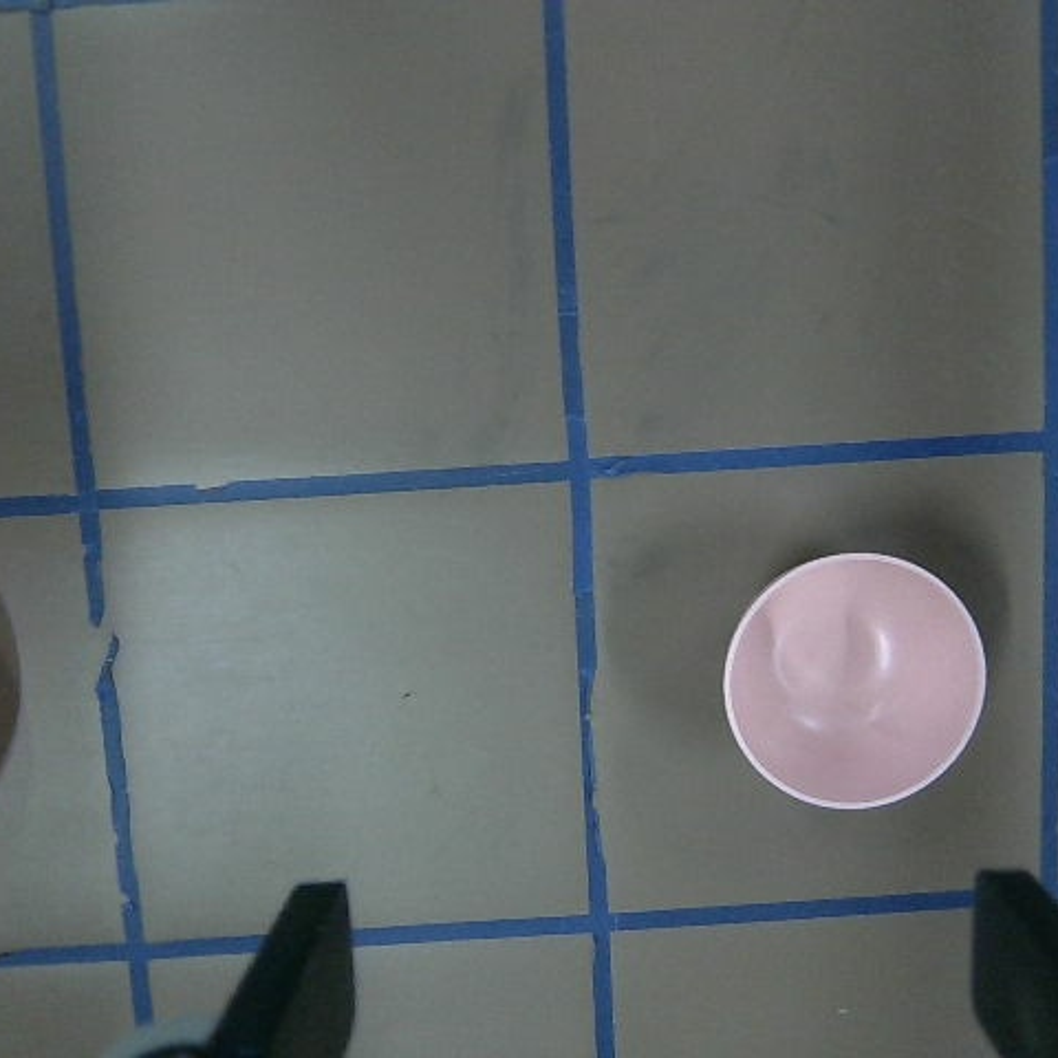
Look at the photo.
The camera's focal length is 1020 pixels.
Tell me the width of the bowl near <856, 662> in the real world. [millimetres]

Close to 120mm.

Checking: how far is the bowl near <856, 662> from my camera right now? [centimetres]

About 52.3cm.

